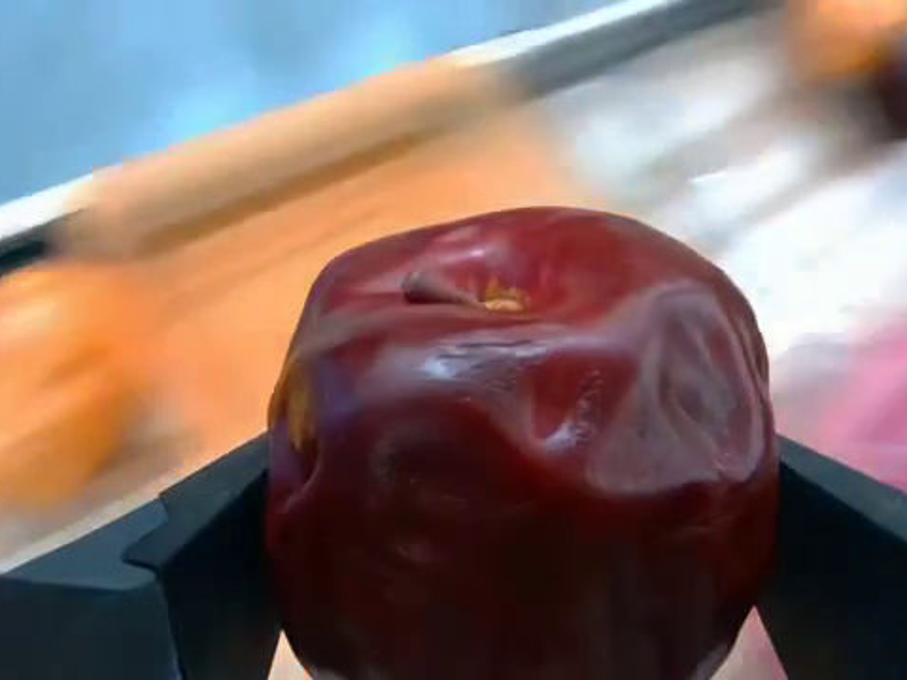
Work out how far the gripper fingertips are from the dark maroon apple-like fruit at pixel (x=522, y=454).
approximately 4.9 cm
